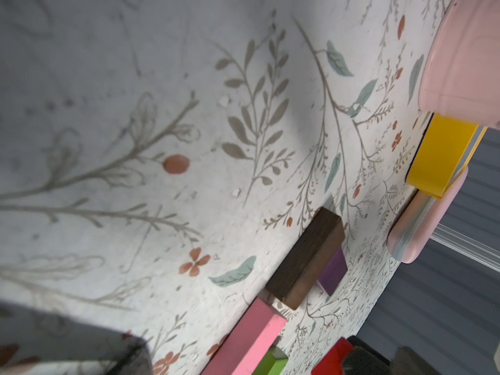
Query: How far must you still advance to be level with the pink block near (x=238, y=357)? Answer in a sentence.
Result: Only counting the approach direction, the pink block near (x=238, y=357) is forward of the fingertip plane by 0.03 meters.
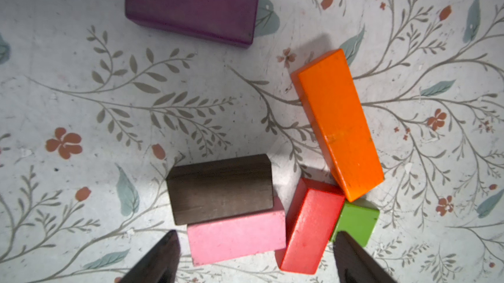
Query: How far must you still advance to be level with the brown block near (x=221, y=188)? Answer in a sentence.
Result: Only counting the approach direction, the brown block near (x=221, y=188) is forward of the fingertip plane by 0.03 meters.
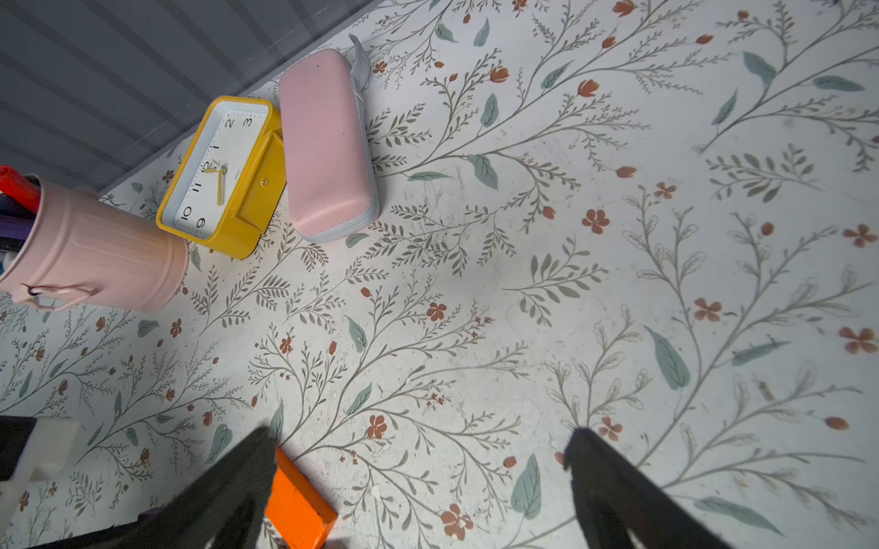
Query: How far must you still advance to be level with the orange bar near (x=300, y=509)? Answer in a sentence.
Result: Only counting the approach direction, the orange bar near (x=300, y=509) is forward of the fingertip plane by 0.06 meters.
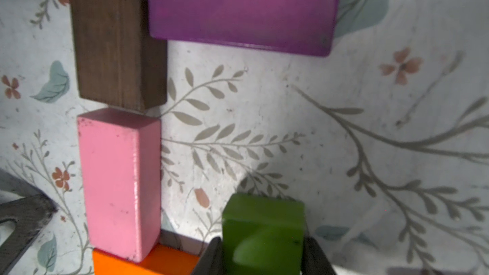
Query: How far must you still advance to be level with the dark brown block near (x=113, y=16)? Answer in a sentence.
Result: Only counting the approach direction, the dark brown block near (x=113, y=16) is forward of the fingertip plane by 0.02 meters.
